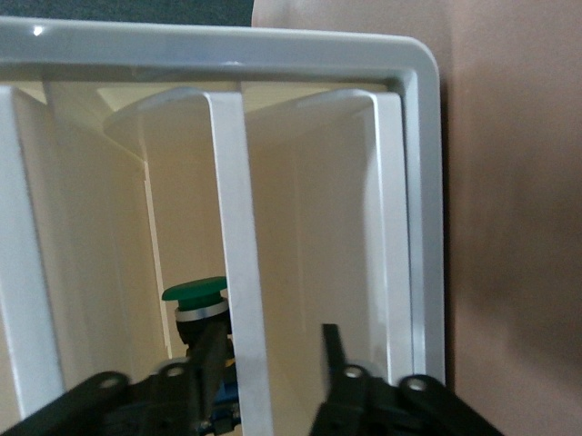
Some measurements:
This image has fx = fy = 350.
the surface at [433, 391] distance to camera (cm) = 10
green button position in the image = [193, 292]
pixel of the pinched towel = pinched towel not visible
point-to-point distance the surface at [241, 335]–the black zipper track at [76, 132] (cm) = no black zipper track in view
farther object (the surface at [374, 232] | the surface at [512, 175]) = surface at [374, 232]
